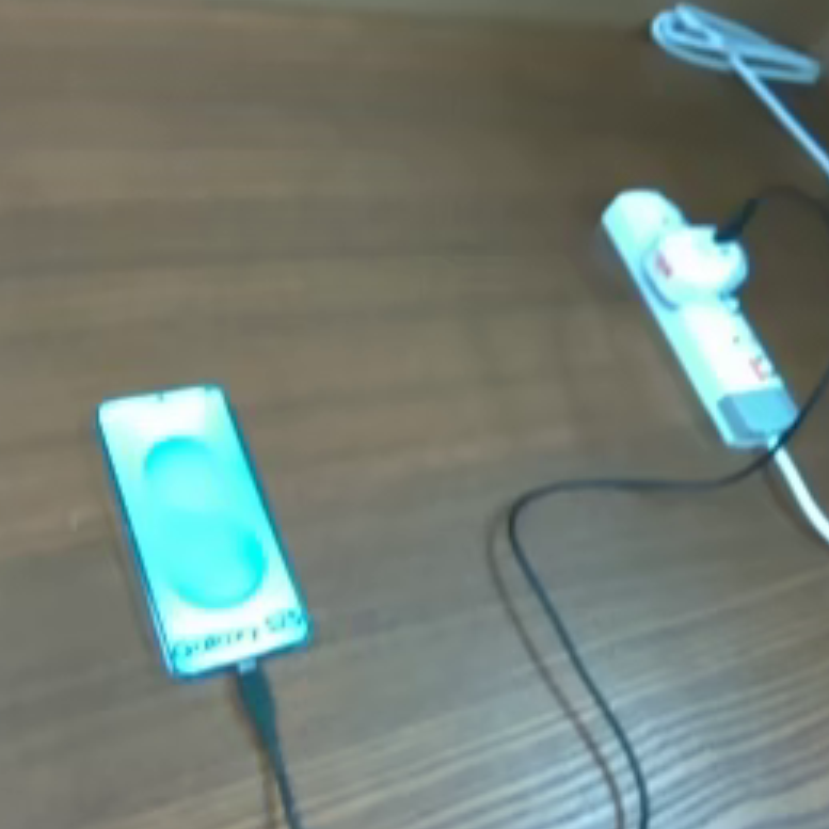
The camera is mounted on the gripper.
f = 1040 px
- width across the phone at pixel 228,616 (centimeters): 6.7
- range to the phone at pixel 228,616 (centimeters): 48.2
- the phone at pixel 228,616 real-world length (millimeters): 141
